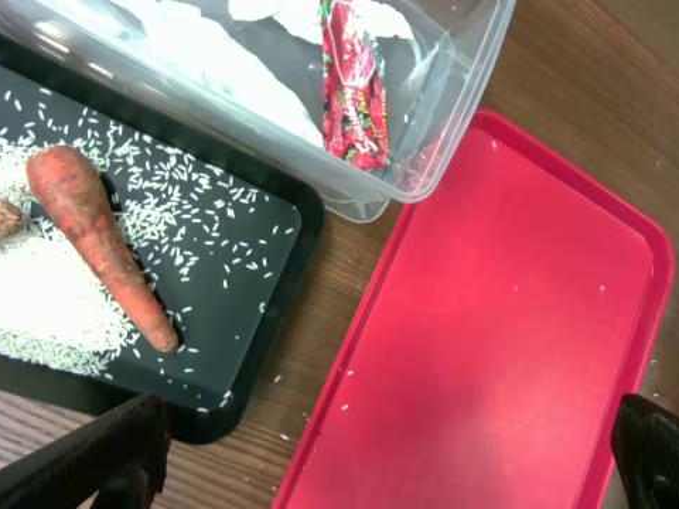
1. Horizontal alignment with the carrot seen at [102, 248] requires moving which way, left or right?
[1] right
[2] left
2
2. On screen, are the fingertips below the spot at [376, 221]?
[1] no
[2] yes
2
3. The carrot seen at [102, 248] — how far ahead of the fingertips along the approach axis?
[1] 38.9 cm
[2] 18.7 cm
2
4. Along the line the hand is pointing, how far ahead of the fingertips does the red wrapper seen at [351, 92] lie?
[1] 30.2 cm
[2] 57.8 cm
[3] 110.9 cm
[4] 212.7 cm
1
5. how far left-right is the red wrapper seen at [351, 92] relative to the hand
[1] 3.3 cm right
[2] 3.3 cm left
2
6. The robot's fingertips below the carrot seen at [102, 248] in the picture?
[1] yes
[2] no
1
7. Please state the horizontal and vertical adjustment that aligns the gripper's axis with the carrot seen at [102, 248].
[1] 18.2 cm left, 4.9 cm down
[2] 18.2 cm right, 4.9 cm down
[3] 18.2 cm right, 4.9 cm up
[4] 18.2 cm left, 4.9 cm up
1
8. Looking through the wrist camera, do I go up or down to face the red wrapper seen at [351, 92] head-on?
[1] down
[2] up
2
